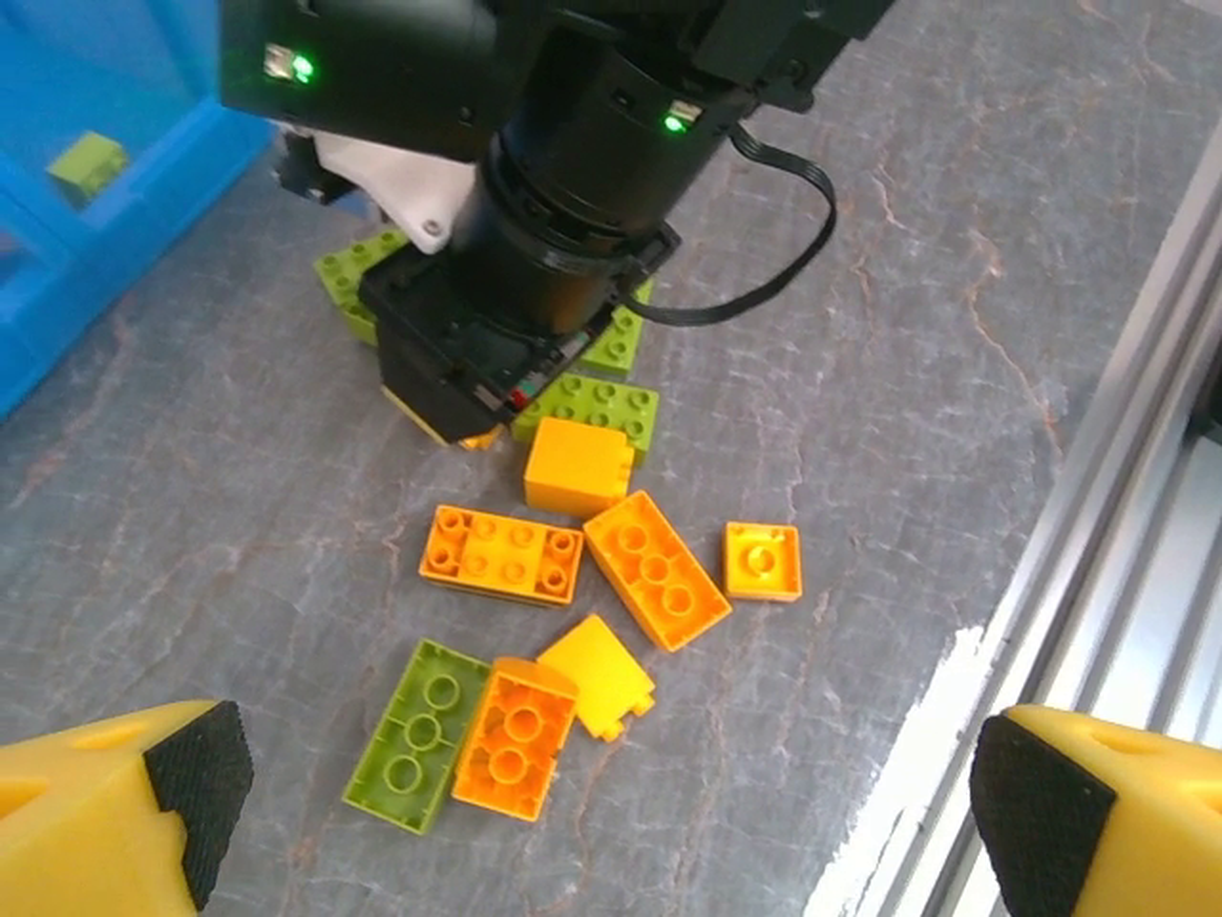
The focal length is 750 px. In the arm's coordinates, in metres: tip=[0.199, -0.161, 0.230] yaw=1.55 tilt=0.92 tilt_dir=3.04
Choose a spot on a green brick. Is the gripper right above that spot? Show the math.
Green brick: pixel (401, 782)
Spot straight below the gripper: (562, 807)
Gap right in the image ≈ -0.059 m
Gap up in the image ≈ 0.008 m
Image right, in the arm's axes = (cos(yaw), sin(yaw)) = (cos(1.55), sin(1.55)) = (0.021, 1.000)
Image up, in the arm's axes = (-sin(yaw), cos(yaw)) = (-1.000, 0.021)
Move = gap right · image right + gap up · image up = -0.059 · (0.021, 1.000) + 0.008 · (-1.000, 0.021) = (-0.009, -0.059) m
Goal = tip + move = (0.199, -0.161) + (-0.009, -0.059) = (0.190, -0.220) m
Distance to move = √((-0.009)² + (-0.059)²) = 0.060 m
Lined up (within 0.02 m)? 0.060 ≥ 0.02, so no
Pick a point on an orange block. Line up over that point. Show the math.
Orange block: pixel (527, 705)
Spot straight below the gripper: (562, 807)
Gap right in the image ≈ -0.014 m
Gap up in the image ≈ 0.032 m
Image right, in the arm's axes = (cos(yaw), sin(yaw)) = (cos(1.55), sin(1.55)) = (0.021, 1.000)
Image up, in the arm's axes = (-sin(yaw), cos(yaw)) = (-1.000, 0.021)
Move = gap right · image right + gap up · image up = -0.014 · (0.021, 1.000) + 0.032 · (-1.000, 0.021) = (-0.032, -0.013) m
Goal = tip + move = (0.199, -0.161) + (-0.032, -0.013) = (0.167, -0.174) m
Distance to move = √((-0.032)² + (-0.013)²) = 0.035 m
Lined up to begin with (within 0.02 m)? 0.035 ≥ 0.02, so no
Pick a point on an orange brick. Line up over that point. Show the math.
Orange brick: pixel (499, 554)
Spot straight below the gripper: (562, 807)
Gap right in the image ≈ -0.028 m
Gap up in the image ≈ 0.095 m
Image right, in the arm's axes = (cos(yaw), sin(yaw)) = (cos(1.55), sin(1.55)) = (0.021, 1.000)
Image up, in the arm's axes = (-sin(yaw), cos(yaw)) = (-1.000, 0.021)
Move = gap right · image right + gap up · image up = -0.028 · (0.021, 1.000) + 0.095 · (-1.000, 0.021) = (-0.096, -0.026) m
Goal = tip + move = (0.199, -0.161) + (-0.096, -0.026) = (0.103, -0.187) m
Distance to move = √((-0.096)² + (-0.026)²) = 0.099 m
Lined up to begin with (within 0.02 m)? 0.099 ≥ 0.02, so no
